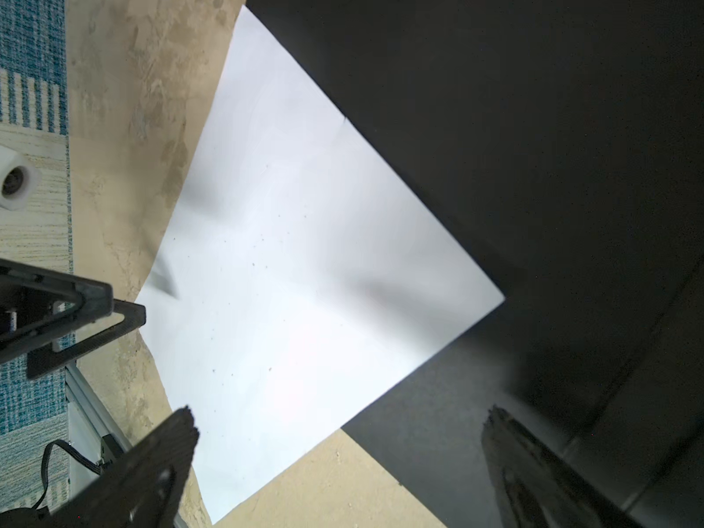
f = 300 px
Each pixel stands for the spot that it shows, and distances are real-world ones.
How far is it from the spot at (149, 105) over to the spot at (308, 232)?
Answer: 0.227 m.
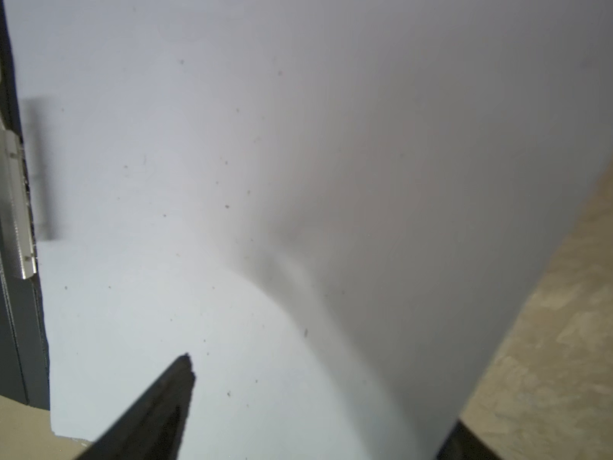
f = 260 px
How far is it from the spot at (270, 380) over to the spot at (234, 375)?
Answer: 0.022 m.
